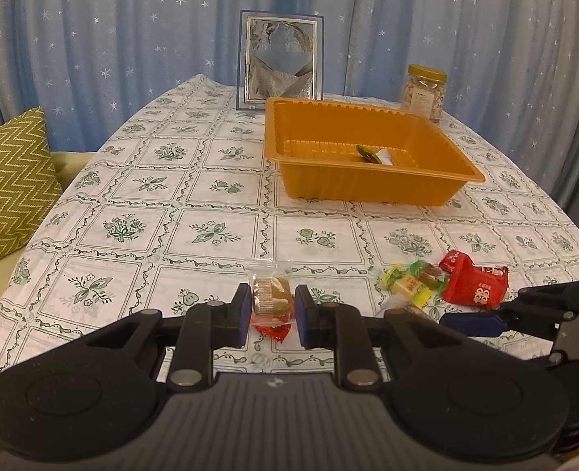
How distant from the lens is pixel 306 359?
20.0cm

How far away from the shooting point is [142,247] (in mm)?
266

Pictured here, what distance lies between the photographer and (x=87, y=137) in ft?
2.892

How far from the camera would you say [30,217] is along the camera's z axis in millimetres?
618

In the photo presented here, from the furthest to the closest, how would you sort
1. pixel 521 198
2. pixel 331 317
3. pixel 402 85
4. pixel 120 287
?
pixel 402 85
pixel 521 198
pixel 120 287
pixel 331 317

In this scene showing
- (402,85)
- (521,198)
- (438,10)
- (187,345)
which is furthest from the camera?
(402,85)

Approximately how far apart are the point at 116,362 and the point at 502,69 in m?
1.225

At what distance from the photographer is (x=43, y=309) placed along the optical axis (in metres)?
0.190

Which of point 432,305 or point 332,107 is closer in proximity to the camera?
point 432,305

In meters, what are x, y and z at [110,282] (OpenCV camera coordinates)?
(-0.155, 0.043, 0.228)

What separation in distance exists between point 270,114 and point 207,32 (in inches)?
21.02

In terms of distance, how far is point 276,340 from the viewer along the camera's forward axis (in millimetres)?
210

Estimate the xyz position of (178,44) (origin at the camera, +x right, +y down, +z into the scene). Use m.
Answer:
(-0.315, -0.545, 0.696)

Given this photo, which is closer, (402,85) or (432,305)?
(432,305)

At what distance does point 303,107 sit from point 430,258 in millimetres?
298

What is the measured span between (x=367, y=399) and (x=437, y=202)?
0.358 meters

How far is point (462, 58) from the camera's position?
0.768 m

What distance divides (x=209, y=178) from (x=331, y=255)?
0.618 feet

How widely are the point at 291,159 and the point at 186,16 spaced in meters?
0.696

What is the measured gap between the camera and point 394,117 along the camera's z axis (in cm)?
45.4

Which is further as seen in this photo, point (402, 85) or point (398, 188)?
point (402, 85)

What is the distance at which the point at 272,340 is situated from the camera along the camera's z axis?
210 mm

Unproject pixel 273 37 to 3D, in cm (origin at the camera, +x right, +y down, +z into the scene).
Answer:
(-2.8, -39.6, 51.2)
